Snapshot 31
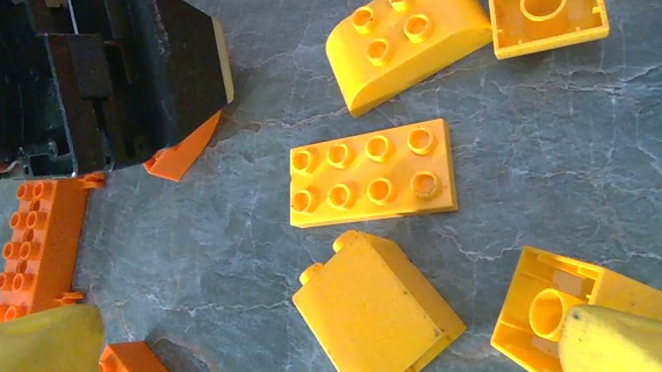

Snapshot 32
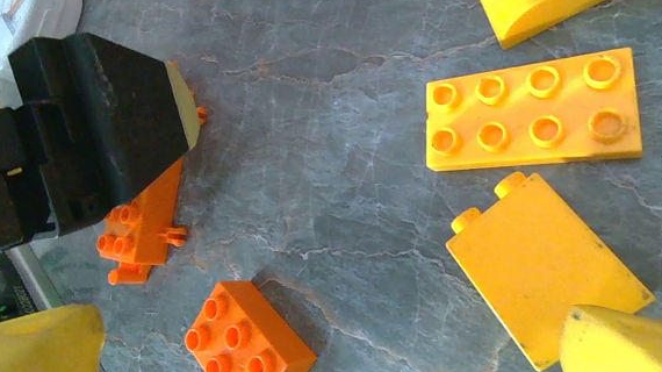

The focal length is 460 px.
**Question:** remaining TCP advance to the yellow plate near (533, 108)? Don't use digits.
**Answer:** Seven centimetres.

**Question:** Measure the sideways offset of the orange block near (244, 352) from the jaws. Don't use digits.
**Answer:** Three centimetres left.

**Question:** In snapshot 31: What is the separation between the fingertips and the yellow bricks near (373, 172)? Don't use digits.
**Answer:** Eight centimetres.

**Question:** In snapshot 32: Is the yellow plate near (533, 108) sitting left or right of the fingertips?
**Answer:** Right.

